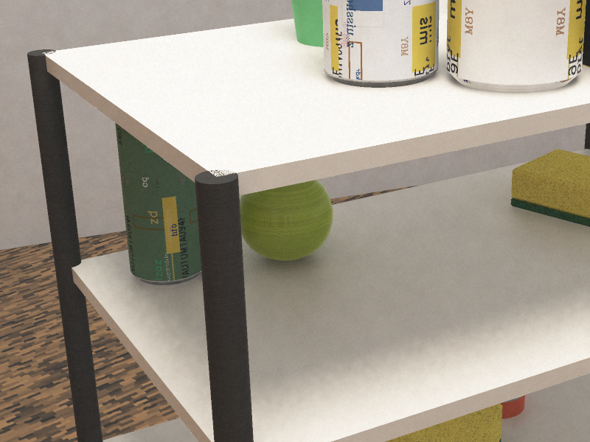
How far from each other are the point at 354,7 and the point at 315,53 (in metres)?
0.103

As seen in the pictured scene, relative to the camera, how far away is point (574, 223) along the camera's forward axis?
0.800 meters

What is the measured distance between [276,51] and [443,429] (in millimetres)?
294

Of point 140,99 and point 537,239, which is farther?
point 537,239

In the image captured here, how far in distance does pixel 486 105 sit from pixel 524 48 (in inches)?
1.49

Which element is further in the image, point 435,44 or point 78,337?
point 78,337

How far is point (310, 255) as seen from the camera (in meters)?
0.762

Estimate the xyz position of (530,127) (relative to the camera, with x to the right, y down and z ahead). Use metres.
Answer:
(0.119, -0.047, 0.536)

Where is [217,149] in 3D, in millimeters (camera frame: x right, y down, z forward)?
(-36, -33, 498)

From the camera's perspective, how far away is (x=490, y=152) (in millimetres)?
4902

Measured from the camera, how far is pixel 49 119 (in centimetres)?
71.5

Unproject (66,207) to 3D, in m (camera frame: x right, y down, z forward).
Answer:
(-0.160, -0.010, 0.740)

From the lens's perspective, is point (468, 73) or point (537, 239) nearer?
point (468, 73)

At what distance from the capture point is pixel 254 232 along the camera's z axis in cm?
72.7

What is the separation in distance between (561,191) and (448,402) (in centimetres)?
28.4

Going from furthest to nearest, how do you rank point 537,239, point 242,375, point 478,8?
1. point 537,239
2. point 478,8
3. point 242,375

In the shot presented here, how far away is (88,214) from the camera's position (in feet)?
14.335

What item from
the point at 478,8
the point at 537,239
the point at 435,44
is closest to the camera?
the point at 478,8

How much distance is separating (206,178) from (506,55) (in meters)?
0.193

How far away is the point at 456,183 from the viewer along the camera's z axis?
891 mm

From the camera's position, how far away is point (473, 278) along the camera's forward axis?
2.348 ft

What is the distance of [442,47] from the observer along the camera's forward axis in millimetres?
680

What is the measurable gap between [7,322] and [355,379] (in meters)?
3.276
